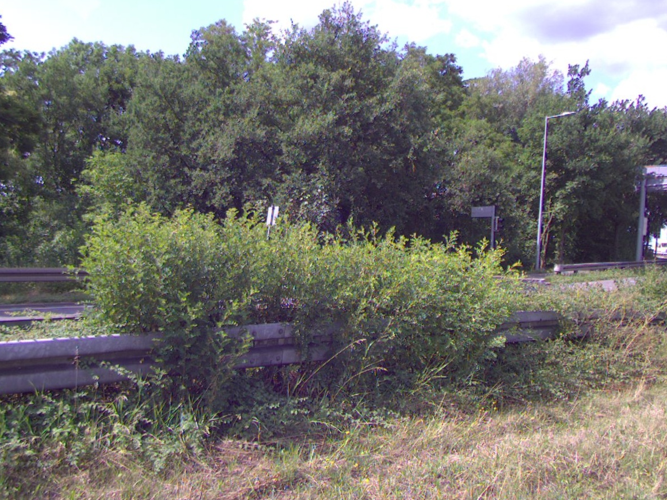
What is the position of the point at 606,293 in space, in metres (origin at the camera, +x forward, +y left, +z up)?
(6.77, -3.07, -0.48)

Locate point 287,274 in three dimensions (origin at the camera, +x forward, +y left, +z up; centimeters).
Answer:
(419, 35, -17)

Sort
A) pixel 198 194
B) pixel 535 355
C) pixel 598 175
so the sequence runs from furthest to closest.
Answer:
pixel 598 175
pixel 198 194
pixel 535 355

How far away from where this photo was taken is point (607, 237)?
49775 millimetres

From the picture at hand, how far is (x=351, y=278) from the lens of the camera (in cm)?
445

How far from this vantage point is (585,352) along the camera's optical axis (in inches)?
225

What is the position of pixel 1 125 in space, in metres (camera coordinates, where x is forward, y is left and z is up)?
(15.02, 9.32, 3.37)

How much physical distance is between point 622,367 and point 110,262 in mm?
5124

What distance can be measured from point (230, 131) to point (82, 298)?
62.9 ft

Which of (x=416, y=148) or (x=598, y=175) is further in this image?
(x=598, y=175)

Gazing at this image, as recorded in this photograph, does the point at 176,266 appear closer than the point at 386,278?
Yes

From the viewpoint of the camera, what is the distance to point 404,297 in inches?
174

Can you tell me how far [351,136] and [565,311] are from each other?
1918 centimetres

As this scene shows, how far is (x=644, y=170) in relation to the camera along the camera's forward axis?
37661mm

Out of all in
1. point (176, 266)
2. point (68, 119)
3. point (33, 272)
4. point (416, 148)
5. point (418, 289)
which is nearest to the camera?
point (176, 266)

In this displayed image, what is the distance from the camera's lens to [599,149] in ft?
115

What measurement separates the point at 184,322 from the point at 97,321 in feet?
2.02

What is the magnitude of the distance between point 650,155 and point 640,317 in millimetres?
42964

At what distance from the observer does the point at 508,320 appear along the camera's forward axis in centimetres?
556

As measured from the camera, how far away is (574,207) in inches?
1600

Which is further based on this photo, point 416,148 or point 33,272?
point 416,148

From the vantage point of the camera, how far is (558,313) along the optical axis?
6.07 meters

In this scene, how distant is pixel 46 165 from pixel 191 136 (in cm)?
1731
